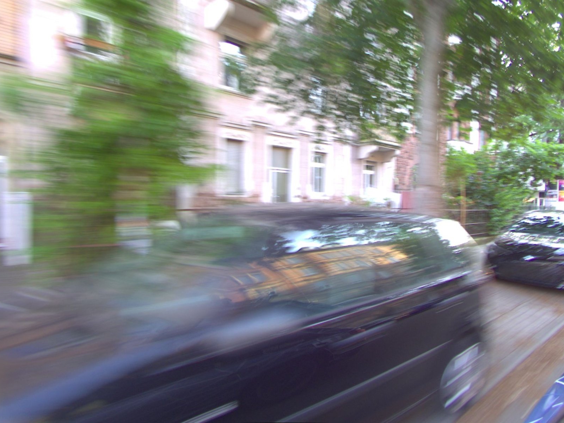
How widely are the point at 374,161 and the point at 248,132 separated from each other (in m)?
8.37

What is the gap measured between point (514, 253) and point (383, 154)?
42.4 feet

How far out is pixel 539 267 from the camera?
234 inches

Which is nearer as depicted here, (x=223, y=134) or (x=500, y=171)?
(x=223, y=134)

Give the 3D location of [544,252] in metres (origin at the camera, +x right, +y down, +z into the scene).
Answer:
(4.53, 0.68, 5.99)

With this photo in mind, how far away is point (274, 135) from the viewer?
1364 centimetres

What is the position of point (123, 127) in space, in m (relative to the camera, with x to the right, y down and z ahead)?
(-2.12, -1.08, 4.68)

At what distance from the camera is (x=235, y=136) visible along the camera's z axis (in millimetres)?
12582

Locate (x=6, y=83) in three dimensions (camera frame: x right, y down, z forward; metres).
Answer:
(-2.35, -1.05, 3.00)

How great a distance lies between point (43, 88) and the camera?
3536 mm

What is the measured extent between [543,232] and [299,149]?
9.37 m

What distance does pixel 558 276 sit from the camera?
6017mm

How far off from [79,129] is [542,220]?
30.6 feet

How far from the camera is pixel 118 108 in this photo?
14.7 feet

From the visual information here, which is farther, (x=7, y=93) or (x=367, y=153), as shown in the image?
(x=367, y=153)

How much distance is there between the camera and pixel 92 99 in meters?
3.87

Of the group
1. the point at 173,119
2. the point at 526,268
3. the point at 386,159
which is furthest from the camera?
the point at 386,159

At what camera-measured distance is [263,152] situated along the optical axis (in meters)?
13.4

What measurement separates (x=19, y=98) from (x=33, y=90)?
15.3 inches

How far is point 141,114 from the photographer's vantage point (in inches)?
178

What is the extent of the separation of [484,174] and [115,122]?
48.4 feet

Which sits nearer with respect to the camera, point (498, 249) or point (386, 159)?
point (498, 249)

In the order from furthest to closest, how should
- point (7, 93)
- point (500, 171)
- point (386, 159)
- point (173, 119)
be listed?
point (386, 159)
point (500, 171)
point (173, 119)
point (7, 93)
